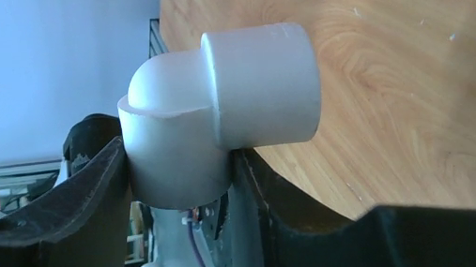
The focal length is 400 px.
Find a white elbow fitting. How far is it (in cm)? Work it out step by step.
Position in the image: (224, 96)
Endpoints: (123, 133), (319, 99)
Size in the image = √((319 − 123)² + (133 − 99)²) = 199 px
Physical size ≈ 5.7 cm
Depth = focal length × physical size ÷ size in the image = 400 × 5.7 ÷ 199 = 11.5 cm
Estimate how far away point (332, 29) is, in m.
0.21
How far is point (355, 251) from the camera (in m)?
0.04
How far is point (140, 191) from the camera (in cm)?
12.4
